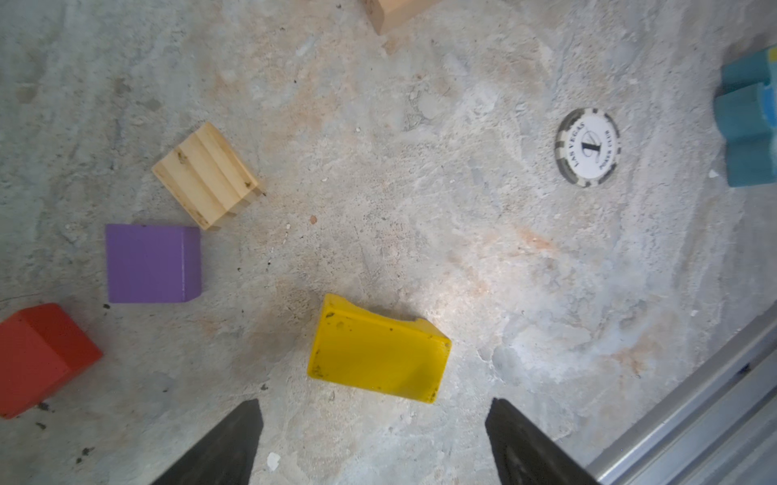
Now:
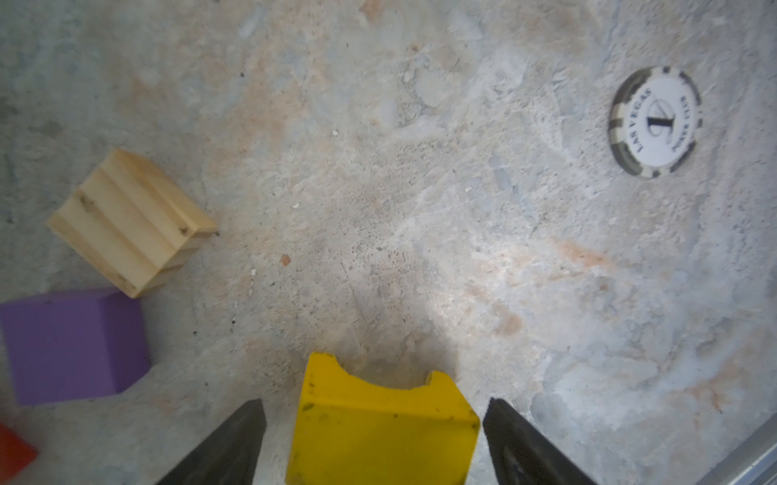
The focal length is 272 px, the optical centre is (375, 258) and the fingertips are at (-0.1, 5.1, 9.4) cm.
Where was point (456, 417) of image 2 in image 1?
[434, 336]
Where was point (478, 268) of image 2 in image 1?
[456, 242]
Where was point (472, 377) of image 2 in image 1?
[447, 327]
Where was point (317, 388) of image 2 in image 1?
[335, 305]
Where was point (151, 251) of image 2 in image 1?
[222, 197]
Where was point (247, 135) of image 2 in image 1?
[294, 124]
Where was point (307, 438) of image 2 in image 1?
[326, 339]
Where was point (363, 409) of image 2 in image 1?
[369, 322]
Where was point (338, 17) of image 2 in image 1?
[366, 49]
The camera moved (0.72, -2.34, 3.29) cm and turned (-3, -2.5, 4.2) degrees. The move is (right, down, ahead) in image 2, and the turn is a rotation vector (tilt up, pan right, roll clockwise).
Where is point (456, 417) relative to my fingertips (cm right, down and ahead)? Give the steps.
Match in image 1: (434, 336)
Lens distortion: small
With the camera's turn undone = (434, 336) rotated by (3, 2.5, -4.2) degrees = (451, 317)
Shift in y = 317 - 417 = -100 px
Pixels from centre = 317 - 258 = 59 px
Depth = (focal length × move down - pixels from centre × move ahead) / shift = (272 × (-2.34) - 59 × 3.29) / (-100) = (-636.48 - 194.11) / (-100) = -830.59 / (-100) = 8.3 cm
Right of the camera ≈ 2.5 cm
Down from the camera ≈ 4.6 cm
From the fingertips = (right, down, depth) - fingertips = (2.5, 4.6, 8.3) - (-0.1, 5.1, 9.4) = (2.6, -0.5, -1.1) cm
Between the fingers? maybe
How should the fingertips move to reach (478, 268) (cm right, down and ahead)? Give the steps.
Match in image 1: (456, 242)
Lens distortion: small
With the camera's turn undone = (456, 242) rotated by (3, 2.5, -4.2) degrees = (468, 221)
Shift in y = 221 - 268 = -47 px
Pixels from centre = 221 - 258 = -37 px
Depth = (focal length × move down - pixels from centre × move ahead) / shift = (272 × (-2.34) - (-37) × 3.29) / (-47) = (-636.48 - (-121.73)) / (-47) = -514.75 / (-47) = 11.0 cm
Right of the camera = (x - centre x) × depth / focal length = (478 - 375) × 11.0 / 272 = 4.2 cm
Down from the camera = (y - centre y) × depth / focal length = (268 - 258) × 11.0 / 272 = 0.4 cm
From the fingertips = (right, down, depth) - fingertips = (4.2, 0.4, 11.0) - (-0.1, 5.1, 9.4) = (4.3, -4.7, 1.6) cm
Between the fingers? no
